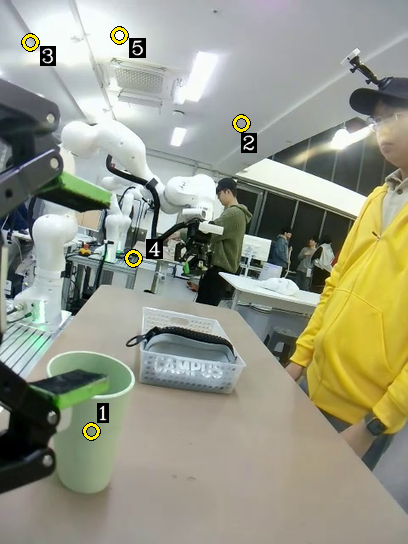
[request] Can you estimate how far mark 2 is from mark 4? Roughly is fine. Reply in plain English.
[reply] The straight-line distance between mark 4 and mark 2 is 7 ft.
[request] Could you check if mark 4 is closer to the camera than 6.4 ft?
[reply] no
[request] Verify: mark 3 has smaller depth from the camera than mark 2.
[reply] yes
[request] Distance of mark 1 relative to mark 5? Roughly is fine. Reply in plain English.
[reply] Mark 5 and mark 1 are 9 ft apart.
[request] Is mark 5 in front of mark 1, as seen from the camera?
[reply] no
